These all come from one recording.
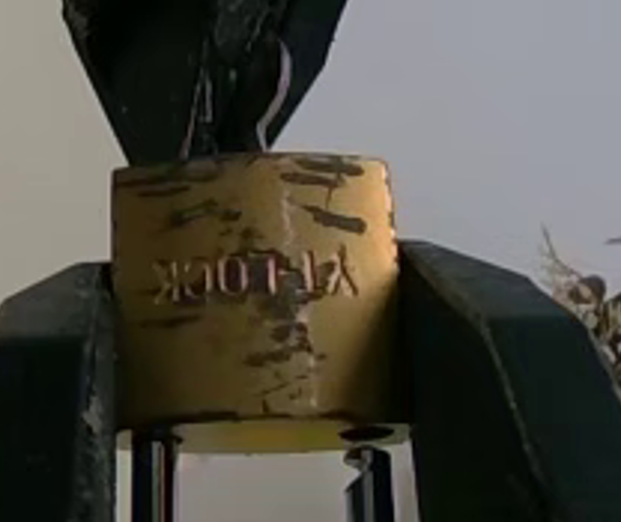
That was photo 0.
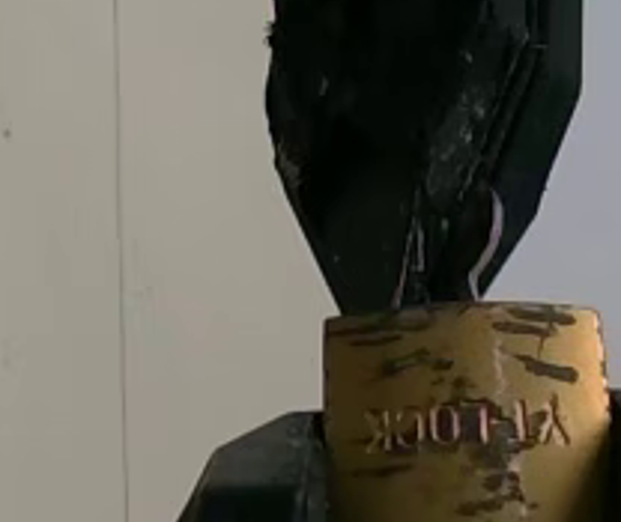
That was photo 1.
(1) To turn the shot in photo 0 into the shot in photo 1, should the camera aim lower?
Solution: no
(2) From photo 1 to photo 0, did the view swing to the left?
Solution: no
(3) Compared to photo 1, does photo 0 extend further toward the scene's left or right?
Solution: right
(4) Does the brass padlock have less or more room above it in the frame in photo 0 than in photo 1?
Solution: less
